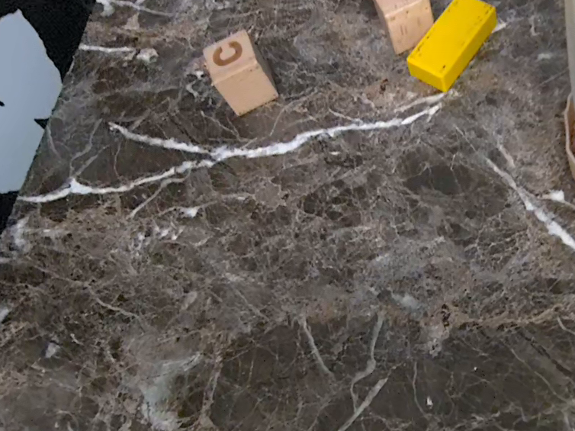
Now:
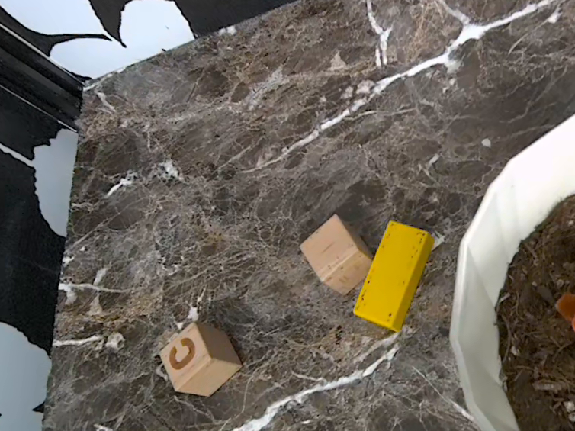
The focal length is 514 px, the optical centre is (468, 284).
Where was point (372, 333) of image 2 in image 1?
[418, 90]
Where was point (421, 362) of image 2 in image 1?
[462, 122]
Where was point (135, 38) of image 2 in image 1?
out of view
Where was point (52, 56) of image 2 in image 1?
out of view
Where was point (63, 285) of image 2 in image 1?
[102, 0]
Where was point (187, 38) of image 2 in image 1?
out of view
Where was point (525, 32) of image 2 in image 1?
out of view
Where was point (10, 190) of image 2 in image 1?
out of view
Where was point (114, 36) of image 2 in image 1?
out of view
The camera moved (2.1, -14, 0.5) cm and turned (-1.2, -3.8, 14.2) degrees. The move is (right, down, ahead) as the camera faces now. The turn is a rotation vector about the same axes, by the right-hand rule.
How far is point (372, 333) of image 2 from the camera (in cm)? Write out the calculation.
In image 1: (418, 90)
Lens distortion: small, but non-square pixels can throw off triangulation
Depth ~ 31.8 cm
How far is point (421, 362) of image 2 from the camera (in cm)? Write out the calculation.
In image 1: (462, 122)
Lens distortion: small, but non-square pixels can throw off triangulation
Depth ~ 30.4 cm
